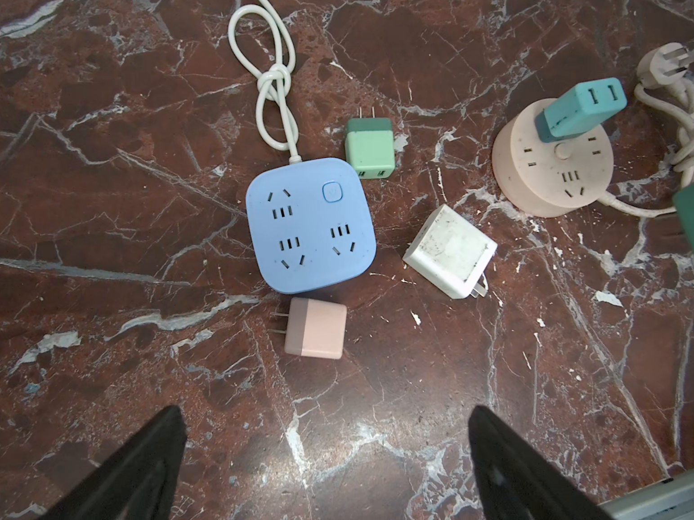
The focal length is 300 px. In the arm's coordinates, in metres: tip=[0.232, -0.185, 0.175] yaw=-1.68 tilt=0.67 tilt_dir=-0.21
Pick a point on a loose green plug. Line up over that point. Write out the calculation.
Loose green plug: at (368, 149)
Going straight down, the gripper lands at: (309, 359)
Offset right in the image ≈ 0.049 m
Offset up in the image ≈ 0.167 m
Image right, in the arm's axes = (cos(yaw), sin(yaw)) = (cos(-1.68), sin(-1.68)) = (-0.109, -0.994)
Image up, in the arm's axes = (-sin(yaw), cos(yaw)) = (0.994, -0.109)
Move = offset right * image right + offset up * image up = 0.049 * (-0.109, -0.994) + 0.167 * (0.994, -0.109) = (0.161, -0.067) m
Target = tip + move = (0.232, -0.185) + (0.161, -0.067) = (0.393, -0.252) m
Length of the move = sqrt(0.161^2 + (-0.067)^2) = 0.174 m
Lined up already (within 0.02 m)? 0.174 >= 0.02, so no
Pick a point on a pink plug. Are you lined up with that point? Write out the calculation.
Pink plug: at (315, 328)
Going straight down, the gripper lands at: (309, 359)
Offset right in the image ≈ 0.004 m
Offset up in the image ≈ 0.025 m
Image right, in the arm's axes = (cos(yaw), sin(yaw)) = (cos(-1.68), sin(-1.68)) = (-0.109, -0.994)
Image up, in the arm's axes = (-sin(yaw), cos(yaw)) = (0.994, -0.109)
Move = offset right * image right + offset up * image up = 0.004 * (-0.109, -0.994) + 0.025 * (0.994, -0.109) = (0.024, -0.007) m
Target = tip + move = (0.232, -0.185) + (0.024, -0.007) = (0.256, -0.192) m
Length of the move = sqrt(0.024^2 + (-0.007)^2) = 0.025 m
Lined up (within 0.02 m)? 0.025 >= 0.02, so no
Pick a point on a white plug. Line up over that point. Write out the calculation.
White plug: at (448, 251)
Going straight down, the gripper lands at: (309, 359)
Offset right in the image ≈ 0.114 m
Offset up in the image ≈ 0.083 m
Image right, in the arm's axes = (cos(yaw), sin(yaw)) = (cos(-1.68), sin(-1.68)) = (-0.109, -0.994)
Image up, in the arm's axes = (-sin(yaw), cos(yaw)) = (0.994, -0.109)
Move = offset right * image right + offset up * image up = 0.114 * (-0.109, -0.994) + 0.083 * (0.994, -0.109) = (0.070, -0.122) m
Target = tip + move = (0.232, -0.185) + (0.070, -0.122) = (0.302, -0.307) m
Length of the move = sqrt(0.070^2 + (-0.122)^2) = 0.141 m
Lined up already (within 0.02 m)? 0.141 >= 0.02, so no
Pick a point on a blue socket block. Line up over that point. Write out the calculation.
Blue socket block: at (310, 227)
Going straight down, the gripper lands at: (309, 359)
Offset right in the image ≈ -0.002 m
Offset up in the image ≈ 0.099 m
Image right, in the arm's axes = (cos(yaw), sin(yaw)) = (cos(-1.68), sin(-1.68)) = (-0.109, -0.994)
Image up, in the arm's axes = (-sin(yaw), cos(yaw)) = (0.994, -0.109)
Move = offset right * image right + offset up * image up = -0.002 * (-0.109, -0.994) + 0.099 * (0.994, -0.109) = (0.099, -0.009) m
Target = tip + move = (0.232, -0.185) + (0.099, -0.009) = (0.331, -0.194) m
Length of the move = sqrt(0.099^2 + (-0.009)^2) = 0.099 m
Lined up already (within 0.02 m)? 0.099 >= 0.02, so no
